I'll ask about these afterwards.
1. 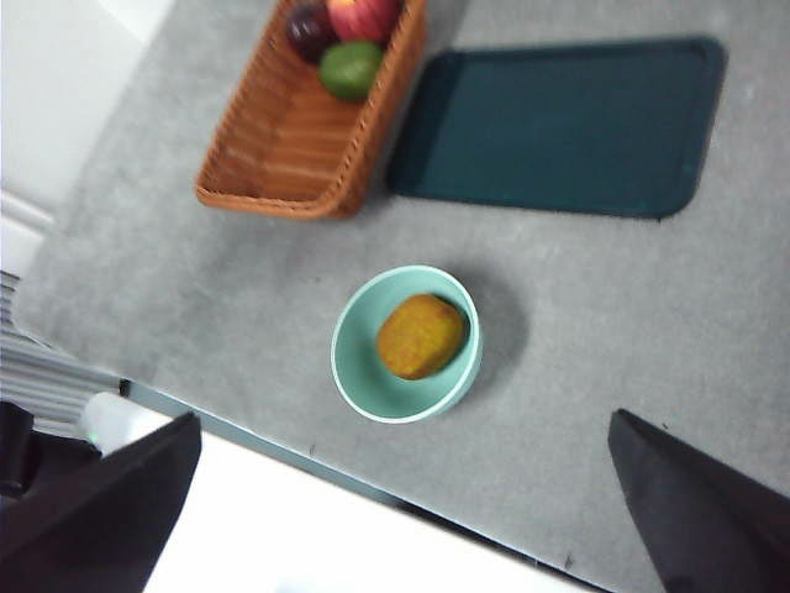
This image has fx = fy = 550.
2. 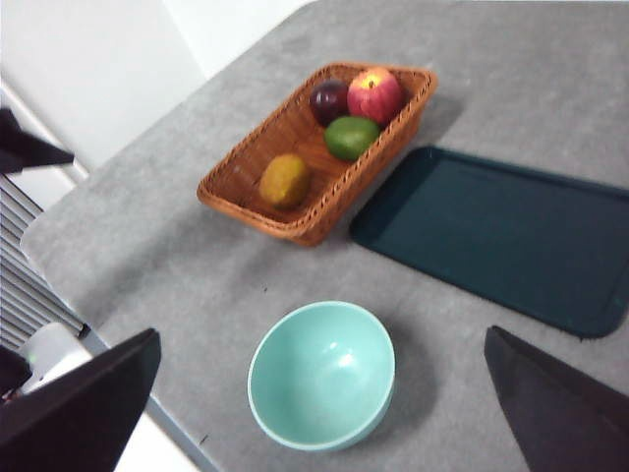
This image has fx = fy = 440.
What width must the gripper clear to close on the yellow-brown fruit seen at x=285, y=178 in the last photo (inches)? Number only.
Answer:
2.2
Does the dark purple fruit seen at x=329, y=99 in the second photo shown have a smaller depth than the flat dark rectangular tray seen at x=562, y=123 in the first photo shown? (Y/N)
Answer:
N
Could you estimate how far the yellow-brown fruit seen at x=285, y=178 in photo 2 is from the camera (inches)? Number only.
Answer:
20.2
